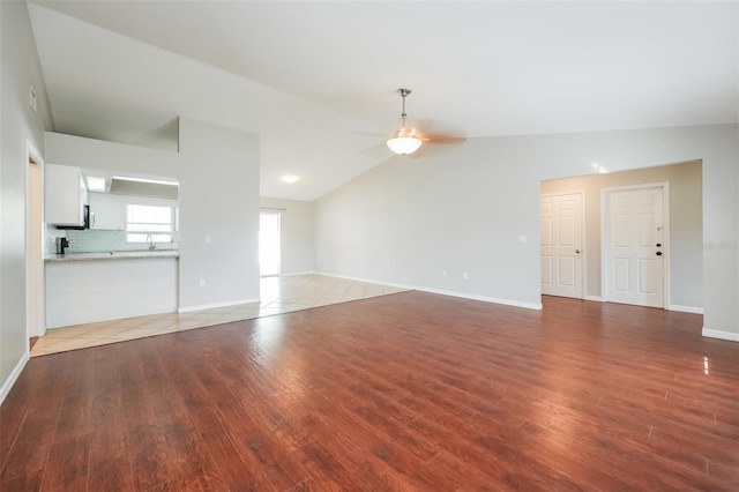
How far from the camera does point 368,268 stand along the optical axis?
820cm

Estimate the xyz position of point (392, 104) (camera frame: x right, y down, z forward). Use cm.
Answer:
(31, -196, 421)

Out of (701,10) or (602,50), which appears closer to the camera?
(701,10)

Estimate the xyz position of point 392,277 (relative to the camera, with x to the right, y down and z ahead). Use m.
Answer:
(0.56, 0.79, 7.55)

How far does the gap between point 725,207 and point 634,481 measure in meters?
3.66

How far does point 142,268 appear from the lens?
14.9 feet

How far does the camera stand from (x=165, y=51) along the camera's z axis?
133 inches

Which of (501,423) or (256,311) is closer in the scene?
(501,423)

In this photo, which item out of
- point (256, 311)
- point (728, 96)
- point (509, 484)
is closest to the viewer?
point (509, 484)

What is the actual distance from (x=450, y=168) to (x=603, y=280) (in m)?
3.45

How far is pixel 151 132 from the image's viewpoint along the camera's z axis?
5137mm

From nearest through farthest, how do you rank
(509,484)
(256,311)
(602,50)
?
(509,484) < (602,50) < (256,311)

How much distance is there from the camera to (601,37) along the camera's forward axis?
2248 millimetres

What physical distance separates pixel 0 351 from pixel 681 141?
6.80 meters

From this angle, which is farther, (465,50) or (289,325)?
(289,325)

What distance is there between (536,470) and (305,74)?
13.0ft

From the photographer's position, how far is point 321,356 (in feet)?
10.0

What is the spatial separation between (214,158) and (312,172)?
2923 mm

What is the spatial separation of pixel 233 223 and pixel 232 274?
90 centimetres

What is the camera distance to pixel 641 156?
12.8 ft

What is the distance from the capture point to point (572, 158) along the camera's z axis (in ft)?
15.0

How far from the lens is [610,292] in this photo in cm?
550

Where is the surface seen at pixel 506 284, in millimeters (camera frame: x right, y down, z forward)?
(2428, 686, 5398)
